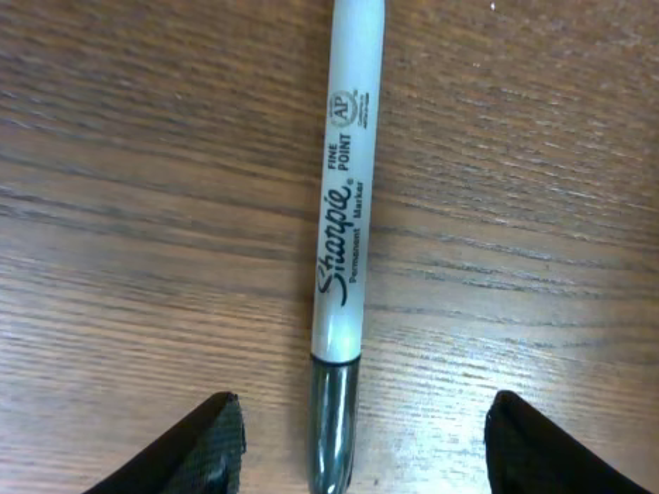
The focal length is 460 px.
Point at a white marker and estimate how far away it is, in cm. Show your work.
Position in the image: (358, 30)
Endpoints: (317, 250), (366, 253)
Apparent span = √((366 - 317)² + (253 - 250)²) = 49 px
True span ≈ 1.1 cm
Distance from the camera = focal length × true span / apparent span = 460 × 1.1 / 49 = 10.3 cm
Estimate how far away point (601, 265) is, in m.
0.13
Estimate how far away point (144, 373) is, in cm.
11.4
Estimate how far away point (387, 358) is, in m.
0.13
